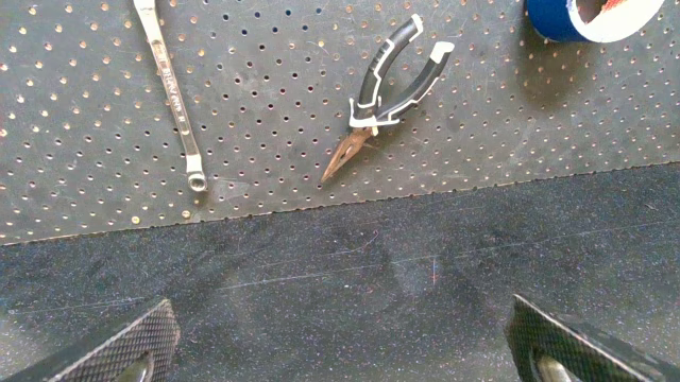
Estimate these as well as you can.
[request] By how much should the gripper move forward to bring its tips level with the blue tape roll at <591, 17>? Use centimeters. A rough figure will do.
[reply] Roughly 30 cm.
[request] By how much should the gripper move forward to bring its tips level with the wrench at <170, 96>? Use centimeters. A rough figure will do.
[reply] Roughly 23 cm.
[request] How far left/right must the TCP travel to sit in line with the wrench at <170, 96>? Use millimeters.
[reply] It comes to 157 mm left.
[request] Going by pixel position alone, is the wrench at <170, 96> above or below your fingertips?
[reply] The wrench at <170, 96> appears above the fingertips in the camera image.
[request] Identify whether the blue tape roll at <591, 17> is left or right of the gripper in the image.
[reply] right
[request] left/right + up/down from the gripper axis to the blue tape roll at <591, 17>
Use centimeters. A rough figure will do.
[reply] Move 22 cm right and 8 cm up.
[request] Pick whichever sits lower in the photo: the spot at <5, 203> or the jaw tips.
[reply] In the photo, the jaw tips appear lower than the spot at <5, 203>.
